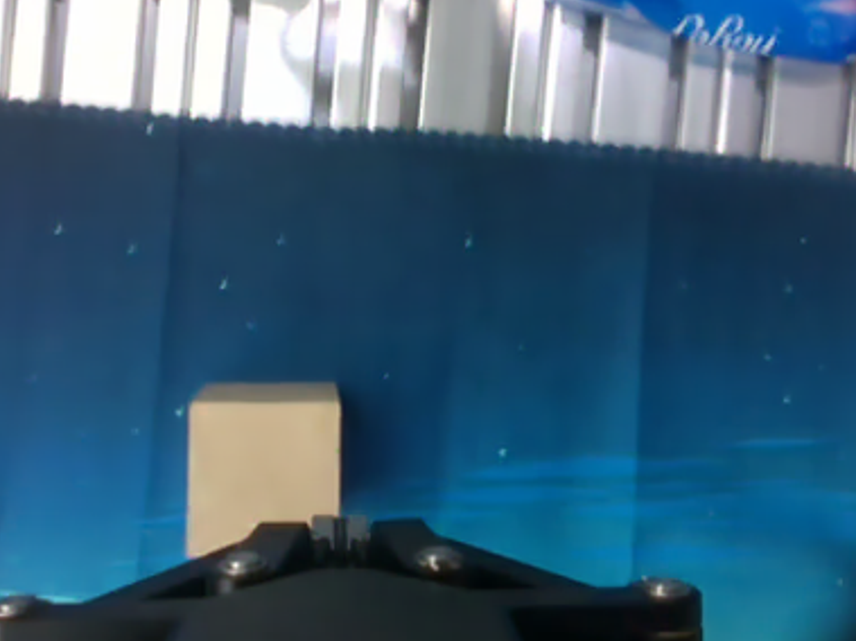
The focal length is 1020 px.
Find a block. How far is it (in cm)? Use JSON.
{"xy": [267, 463], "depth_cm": 39.7}
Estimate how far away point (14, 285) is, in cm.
45.0
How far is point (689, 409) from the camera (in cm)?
46.4
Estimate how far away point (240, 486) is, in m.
0.397
